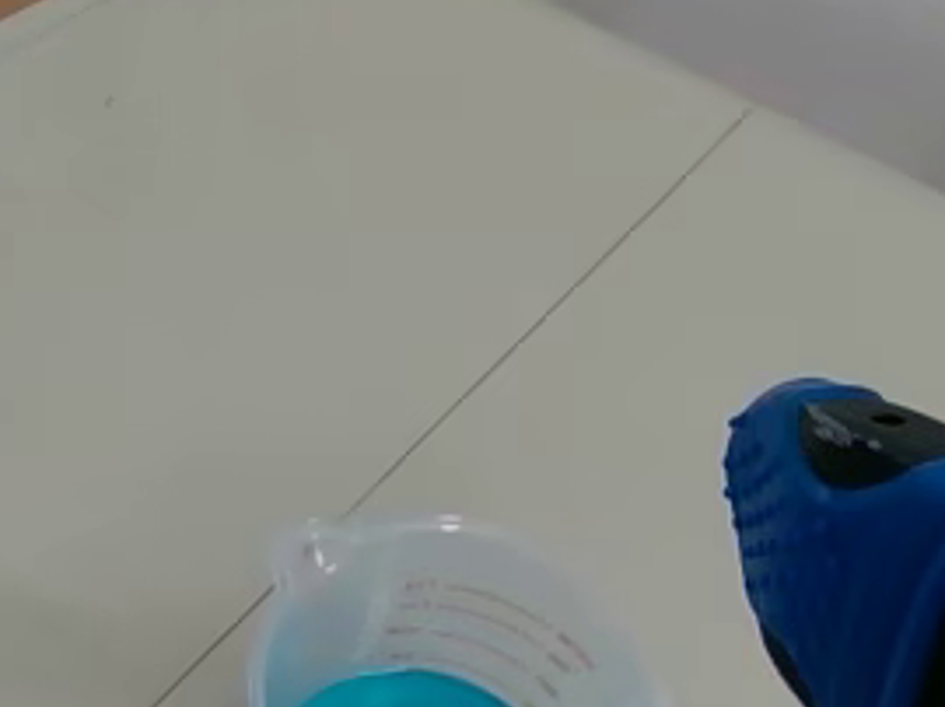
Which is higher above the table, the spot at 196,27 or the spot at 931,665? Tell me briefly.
Of the spot at 196,27 and the spot at 931,665, the spot at 931,665 is higher.
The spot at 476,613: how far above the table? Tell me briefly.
Relative to the table, the height of the spot at 476,613 is 58 mm.
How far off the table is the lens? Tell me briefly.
The lens's height over the table is 338 mm.
